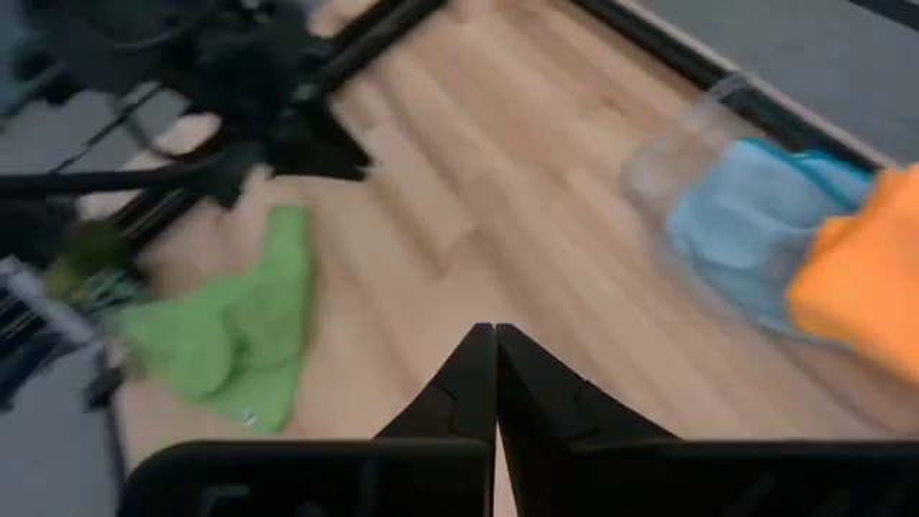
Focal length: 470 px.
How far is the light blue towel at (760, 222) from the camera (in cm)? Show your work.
Actual size ≈ 12.4 cm
Edge pixels: (728, 301), (788, 154)
Apparent size = sqrt((788 - 728)^2 + (301 - 154)^2) = 159 px
Distance from the camera = focal length * actual size / apparent size = 470 * 12.4 / 159 = 36.7 cm
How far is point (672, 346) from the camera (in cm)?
37.8
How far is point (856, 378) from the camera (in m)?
0.331
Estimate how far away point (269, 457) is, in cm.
3.5
